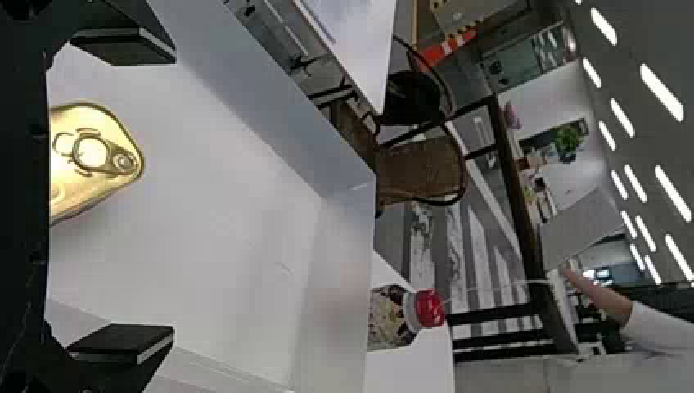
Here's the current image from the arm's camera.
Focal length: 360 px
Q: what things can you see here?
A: a gold tin, a bottle with a red cap, chairs, tables, a plant, ceiling lights and someone's arm
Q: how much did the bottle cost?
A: i can't tell what the bottle cost from a photo.
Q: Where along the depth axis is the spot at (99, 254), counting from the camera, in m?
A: 0.24m.
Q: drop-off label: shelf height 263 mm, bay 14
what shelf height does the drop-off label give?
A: the label gives a shelf height of 263 mm.
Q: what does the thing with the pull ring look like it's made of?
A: shiny gold-colored metal
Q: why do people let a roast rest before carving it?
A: resting helps the meat hold on to its juices when it's cut.
